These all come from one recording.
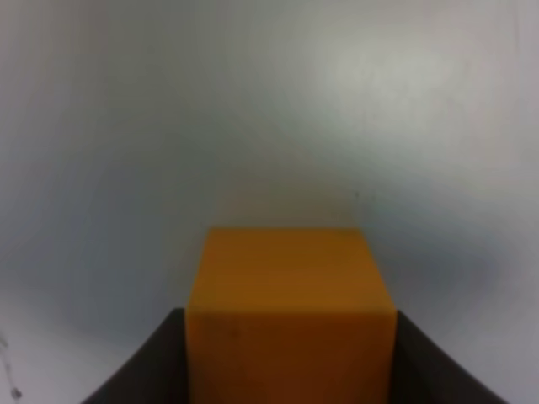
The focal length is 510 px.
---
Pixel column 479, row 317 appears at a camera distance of 15.4 cm.
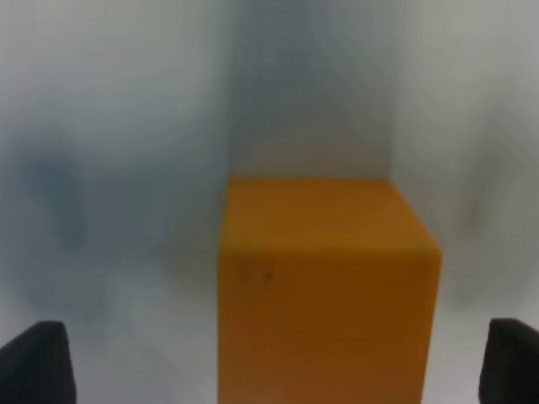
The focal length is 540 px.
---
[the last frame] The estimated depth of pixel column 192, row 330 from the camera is 16.3 cm.
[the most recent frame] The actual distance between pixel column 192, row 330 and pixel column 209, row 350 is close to 0.9 cm.
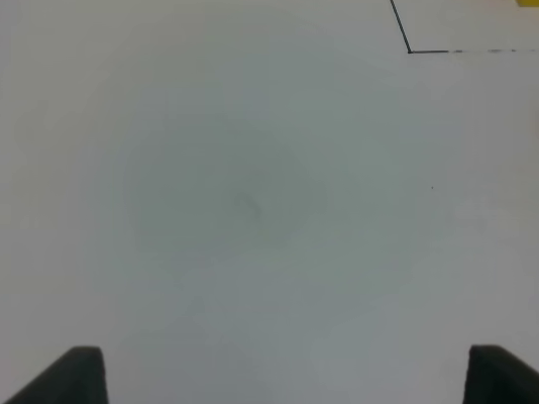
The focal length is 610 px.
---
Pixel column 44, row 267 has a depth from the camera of 37.2 cm.
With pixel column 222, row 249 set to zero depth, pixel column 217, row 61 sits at 10.2 cm.
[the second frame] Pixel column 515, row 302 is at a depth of 16.0 cm.
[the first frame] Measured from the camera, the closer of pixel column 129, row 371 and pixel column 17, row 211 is pixel column 129, row 371.
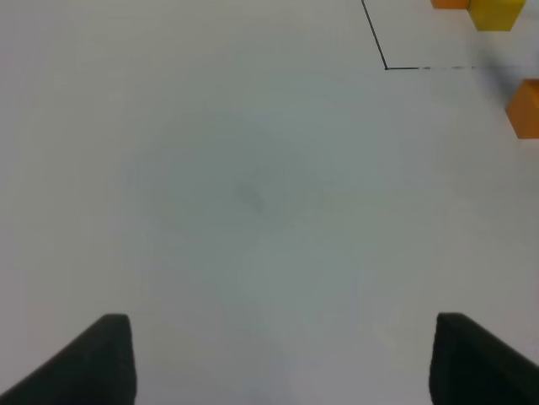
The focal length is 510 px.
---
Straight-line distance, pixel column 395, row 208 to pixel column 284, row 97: 14.9 cm.
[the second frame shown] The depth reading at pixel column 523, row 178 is 14.7 cm.
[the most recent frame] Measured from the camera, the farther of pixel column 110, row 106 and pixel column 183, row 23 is pixel column 183, row 23.
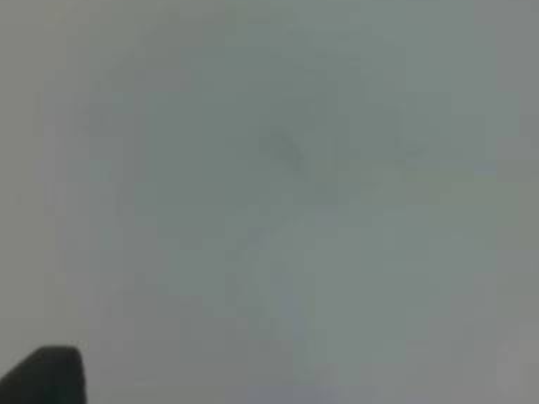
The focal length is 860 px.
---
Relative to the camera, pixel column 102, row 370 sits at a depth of 34.8 cm.
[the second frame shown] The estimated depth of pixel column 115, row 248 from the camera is 15.3 cm.
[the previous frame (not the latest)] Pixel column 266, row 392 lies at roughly 32.4 cm from the camera.
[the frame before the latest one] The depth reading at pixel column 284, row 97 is 47.7 cm.
